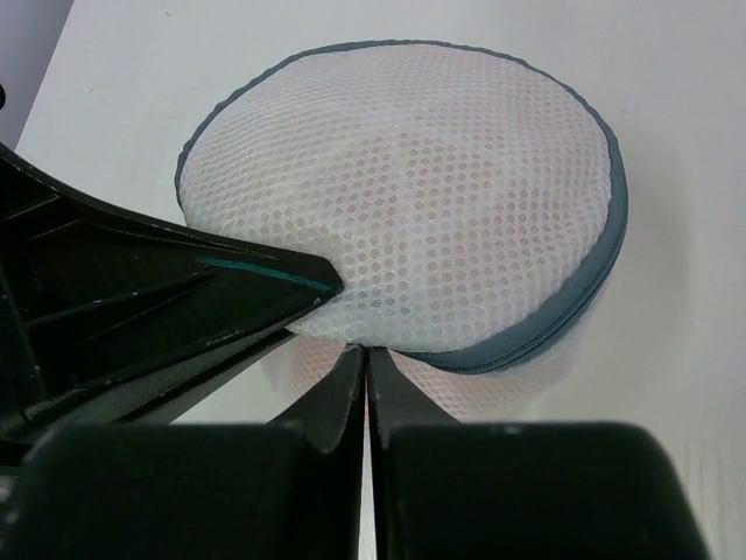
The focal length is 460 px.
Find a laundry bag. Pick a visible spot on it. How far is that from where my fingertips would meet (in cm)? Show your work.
Where the fingertips would meet: pixel (364, 345), depth ≈ 14.9 cm
Laundry bag: pixel (455, 180), depth ≈ 14.5 cm
Forward = object depth - fingertip depth = 14.5 - 14.9 = -0.4 cm
Right of the fingertips ≈ 2.9 cm
Down from the fingertips ≈ -5.3 cm
Distance = sqrt(forward^2 + right^2 + down^2) = sqrt((-0.4)^2 + 2.9^2 + (-5.3)^2) = 6.1 cm
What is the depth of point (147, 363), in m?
0.112
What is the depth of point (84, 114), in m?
0.502
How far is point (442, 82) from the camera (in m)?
0.171
